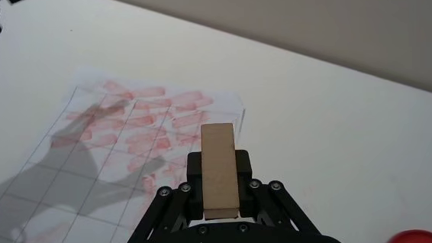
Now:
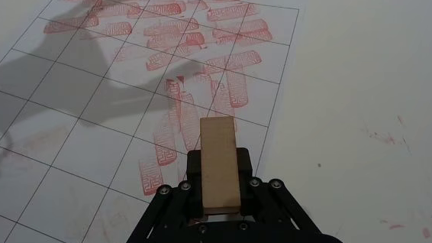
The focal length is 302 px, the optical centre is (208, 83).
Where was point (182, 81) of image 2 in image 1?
[154, 178]
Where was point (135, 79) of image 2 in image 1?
[119, 178]
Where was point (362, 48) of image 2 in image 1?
[285, 140]
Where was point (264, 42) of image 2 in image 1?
hidden
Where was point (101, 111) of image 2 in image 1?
[94, 206]
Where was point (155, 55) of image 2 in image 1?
[134, 158]
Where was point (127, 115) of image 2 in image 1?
[113, 208]
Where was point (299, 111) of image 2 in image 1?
hidden
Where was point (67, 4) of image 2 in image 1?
[68, 122]
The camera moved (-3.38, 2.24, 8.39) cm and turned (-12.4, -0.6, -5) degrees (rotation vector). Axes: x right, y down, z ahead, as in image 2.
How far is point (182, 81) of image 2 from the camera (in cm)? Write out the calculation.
Match in image 1: (154, 178)
Lens distortion: small
With the camera's turn undone = (154, 178) rotated by (12.4, 0.6, 5) degrees = (154, 105)
Disparity in x = 154 - 182 = -28 px
Pixels from centre = 154 - 208 = -54 px
Depth = (focal length · move right - pixels from centre · move ahead) / disparity = (302 · (-3.38) - (-54) · 8.39) / (-28) = (-1020.76 - (-453.06)) / (-28) = -567.7 / (-28) = 20.3 cm
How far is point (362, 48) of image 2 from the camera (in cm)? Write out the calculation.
Match in image 1: (285, 140)
Lens distortion: small
With the camera's turn undone = (285, 140) rotated by (12.4, 0.6, 5) degrees = (285, 81)
Disparity in x = 285 - 362 = -77 px
Pixels from centre = 285 - 208 = 77 px
Depth = (focal length · move right - pixels from centre · move ahead) / disparity = (302 · (-3.38) - 77 · 8.39) / (-77) = (-1020.76 - 646.03) / (-77) = -1666.79 / (-77) = 21.6 cm
